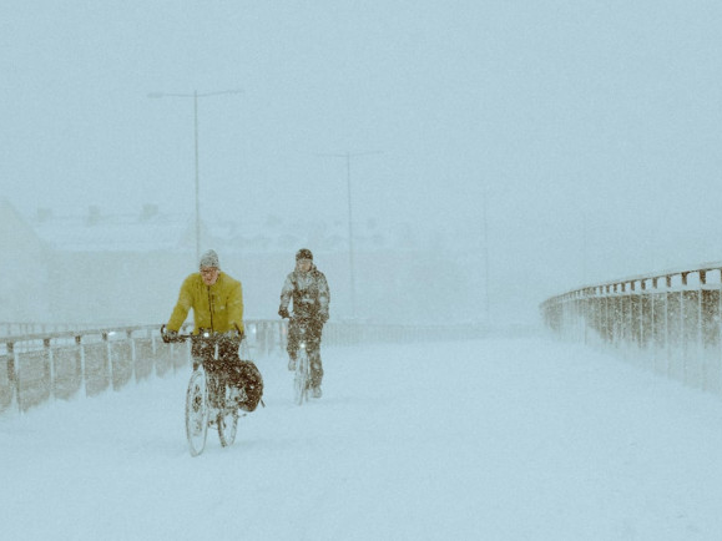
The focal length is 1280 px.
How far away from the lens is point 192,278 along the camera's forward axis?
412 inches

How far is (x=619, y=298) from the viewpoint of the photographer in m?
20.3

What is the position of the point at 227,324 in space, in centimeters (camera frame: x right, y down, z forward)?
(-110, 45, 1060)

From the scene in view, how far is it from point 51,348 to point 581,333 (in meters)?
15.5

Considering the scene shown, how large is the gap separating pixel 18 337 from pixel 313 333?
373cm

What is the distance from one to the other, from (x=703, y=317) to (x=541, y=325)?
3564 centimetres

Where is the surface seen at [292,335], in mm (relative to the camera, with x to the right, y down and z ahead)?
(-842, 804, 15793)

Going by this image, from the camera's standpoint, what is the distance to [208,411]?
10488 millimetres

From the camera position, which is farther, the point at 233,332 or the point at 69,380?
the point at 69,380

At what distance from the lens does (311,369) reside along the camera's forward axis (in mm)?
15976

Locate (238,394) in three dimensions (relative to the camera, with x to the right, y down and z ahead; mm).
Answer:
(-1045, 1061, 11000)

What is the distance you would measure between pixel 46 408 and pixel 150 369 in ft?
19.5

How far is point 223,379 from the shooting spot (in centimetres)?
1081

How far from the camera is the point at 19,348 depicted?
53.0 ft

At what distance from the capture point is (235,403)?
10.9 m

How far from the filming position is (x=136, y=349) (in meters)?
19.6

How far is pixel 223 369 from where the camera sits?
1080cm

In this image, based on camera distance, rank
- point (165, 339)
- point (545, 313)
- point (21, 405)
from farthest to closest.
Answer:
point (545, 313), point (21, 405), point (165, 339)

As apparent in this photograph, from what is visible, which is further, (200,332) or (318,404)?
(318,404)

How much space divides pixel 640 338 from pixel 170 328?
356 inches

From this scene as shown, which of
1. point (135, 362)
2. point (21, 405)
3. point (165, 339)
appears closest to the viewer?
point (165, 339)

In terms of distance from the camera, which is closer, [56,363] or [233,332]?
[233,332]

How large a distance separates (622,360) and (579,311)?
885cm
